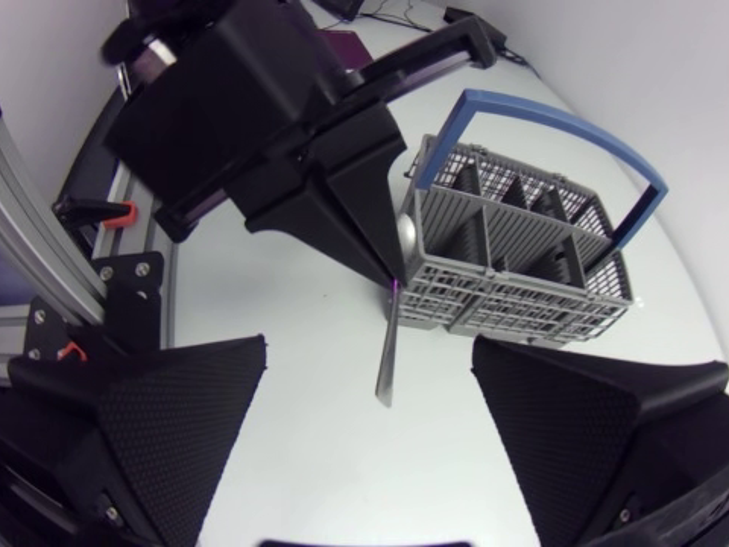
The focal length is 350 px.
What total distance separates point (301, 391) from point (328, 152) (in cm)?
22.4

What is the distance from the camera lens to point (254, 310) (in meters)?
0.32

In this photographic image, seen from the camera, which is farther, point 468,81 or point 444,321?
point 468,81

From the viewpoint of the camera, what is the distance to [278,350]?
299 millimetres

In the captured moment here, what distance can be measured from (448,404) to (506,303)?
11.0 cm

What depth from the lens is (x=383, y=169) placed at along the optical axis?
0.392 ft

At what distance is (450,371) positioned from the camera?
1.034 feet

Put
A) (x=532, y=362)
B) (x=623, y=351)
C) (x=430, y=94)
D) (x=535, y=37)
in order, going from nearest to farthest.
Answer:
1. (x=532, y=362)
2. (x=623, y=351)
3. (x=430, y=94)
4. (x=535, y=37)

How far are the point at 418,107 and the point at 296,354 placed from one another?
47.2cm

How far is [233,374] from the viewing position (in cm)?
8.2

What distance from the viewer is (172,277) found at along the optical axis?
0.30 meters

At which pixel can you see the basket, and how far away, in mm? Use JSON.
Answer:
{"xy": [518, 260], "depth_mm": 333}

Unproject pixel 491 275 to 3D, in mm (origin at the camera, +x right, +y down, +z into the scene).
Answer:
(89, 2, 232)

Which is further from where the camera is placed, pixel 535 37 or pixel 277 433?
pixel 535 37

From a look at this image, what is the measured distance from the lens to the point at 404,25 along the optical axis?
83.0 cm

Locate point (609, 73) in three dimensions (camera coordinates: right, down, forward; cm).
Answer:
(60.4, -48.5, 58.3)

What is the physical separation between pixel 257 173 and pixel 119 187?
316 mm

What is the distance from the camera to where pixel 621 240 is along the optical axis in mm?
272
